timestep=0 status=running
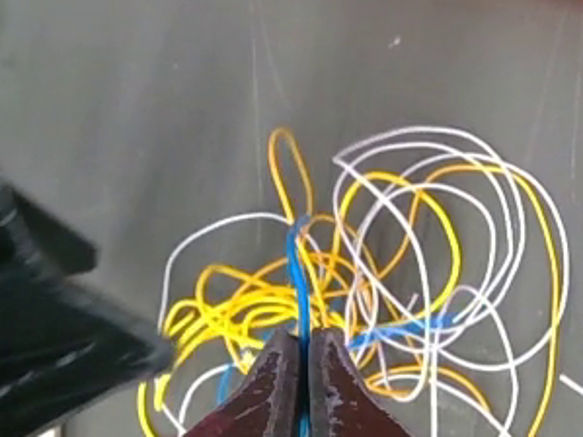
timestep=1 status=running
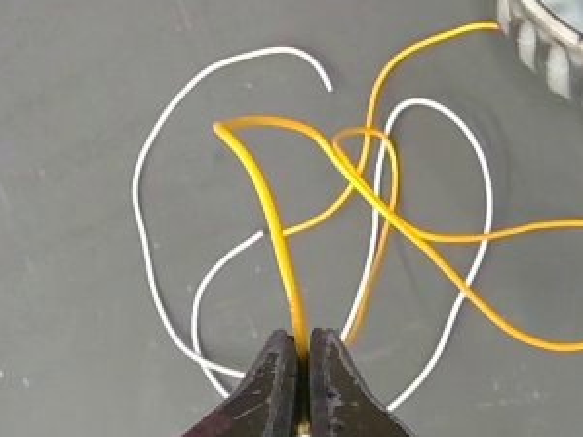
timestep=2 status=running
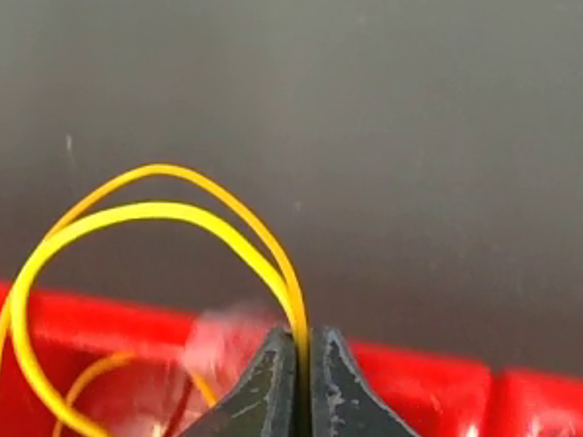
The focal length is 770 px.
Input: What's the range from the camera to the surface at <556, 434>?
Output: 15.1 cm
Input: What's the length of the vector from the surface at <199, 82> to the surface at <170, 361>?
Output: 11.0 cm
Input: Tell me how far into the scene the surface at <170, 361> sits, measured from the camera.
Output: 15.6 cm
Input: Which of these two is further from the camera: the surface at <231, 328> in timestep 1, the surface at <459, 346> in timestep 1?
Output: The surface at <231, 328> in timestep 1
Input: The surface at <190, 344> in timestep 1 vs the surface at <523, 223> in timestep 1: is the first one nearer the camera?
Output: No
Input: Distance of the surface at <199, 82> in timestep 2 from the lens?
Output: 23.9 cm
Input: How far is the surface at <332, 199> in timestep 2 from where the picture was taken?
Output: 23.4 cm
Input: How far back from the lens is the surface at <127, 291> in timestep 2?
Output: 23.6 cm
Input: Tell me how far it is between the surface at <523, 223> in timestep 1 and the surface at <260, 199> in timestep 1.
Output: 10.1 cm
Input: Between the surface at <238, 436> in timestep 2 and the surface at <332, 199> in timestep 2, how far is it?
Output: 14.8 cm
